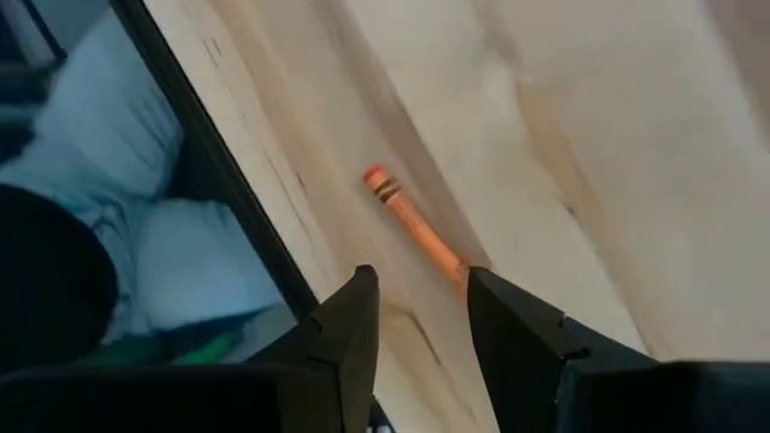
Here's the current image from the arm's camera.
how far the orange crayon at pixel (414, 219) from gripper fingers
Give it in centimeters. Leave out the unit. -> 5.1
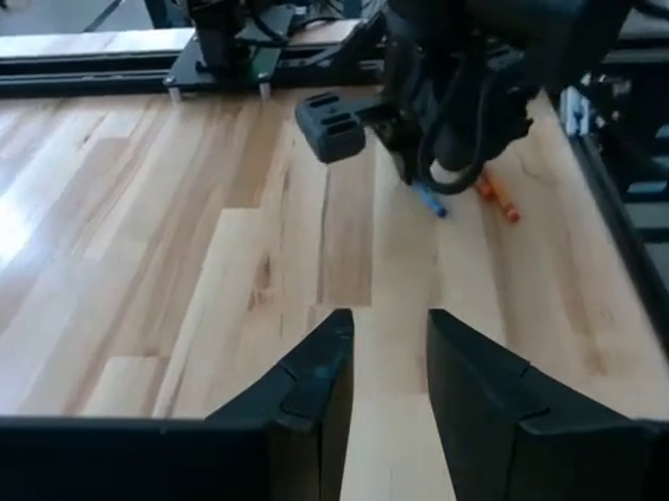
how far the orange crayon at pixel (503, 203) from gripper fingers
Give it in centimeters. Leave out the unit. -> 29.2
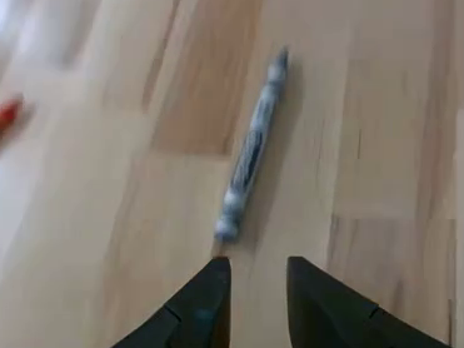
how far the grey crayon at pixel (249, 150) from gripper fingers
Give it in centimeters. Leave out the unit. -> 7.1
